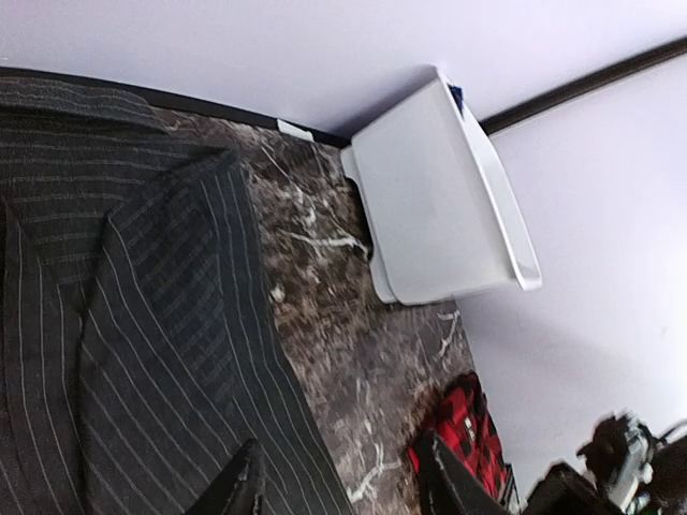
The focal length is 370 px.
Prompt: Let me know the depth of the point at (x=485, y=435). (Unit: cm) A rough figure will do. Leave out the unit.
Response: 49

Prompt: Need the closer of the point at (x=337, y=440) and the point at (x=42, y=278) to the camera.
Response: point at (x=42, y=278)

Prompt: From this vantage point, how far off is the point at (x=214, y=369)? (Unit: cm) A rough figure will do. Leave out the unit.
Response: 21

